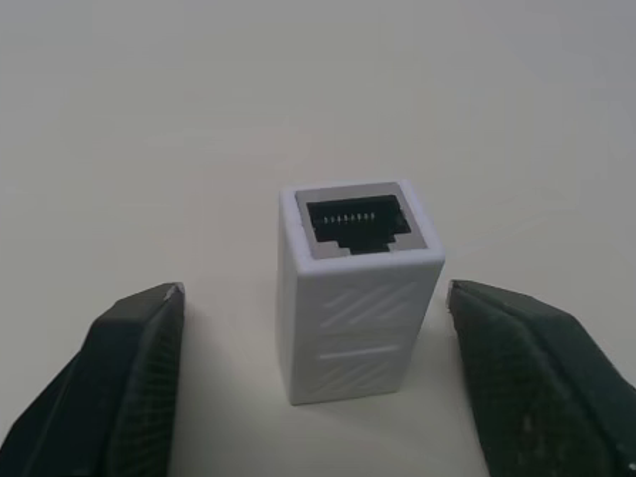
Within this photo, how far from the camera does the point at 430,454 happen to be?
9.2 cm

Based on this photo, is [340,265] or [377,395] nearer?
[340,265]

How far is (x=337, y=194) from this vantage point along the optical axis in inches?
3.51

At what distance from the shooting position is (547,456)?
0.07 m

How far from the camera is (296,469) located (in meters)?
0.09

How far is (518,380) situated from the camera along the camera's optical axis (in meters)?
0.08

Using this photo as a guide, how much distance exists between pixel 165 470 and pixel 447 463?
4.5cm

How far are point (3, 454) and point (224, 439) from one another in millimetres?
39

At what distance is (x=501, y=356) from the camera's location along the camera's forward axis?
0.279 feet

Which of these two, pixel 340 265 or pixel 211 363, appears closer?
pixel 340 265

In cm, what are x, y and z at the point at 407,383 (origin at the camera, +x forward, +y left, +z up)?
(10.1, -1.6, -2.6)

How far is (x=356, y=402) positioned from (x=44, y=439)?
0.05 meters

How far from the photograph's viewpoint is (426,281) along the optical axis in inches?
3.18

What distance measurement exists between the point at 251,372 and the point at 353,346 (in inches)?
0.87

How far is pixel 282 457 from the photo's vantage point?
9.0 cm

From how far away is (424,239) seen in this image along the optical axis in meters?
0.08

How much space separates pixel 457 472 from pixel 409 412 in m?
0.01

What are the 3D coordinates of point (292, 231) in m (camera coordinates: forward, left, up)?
(0.083, 0.004, 0.001)

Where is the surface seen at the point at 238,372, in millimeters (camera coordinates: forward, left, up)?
(99, 14, -24)
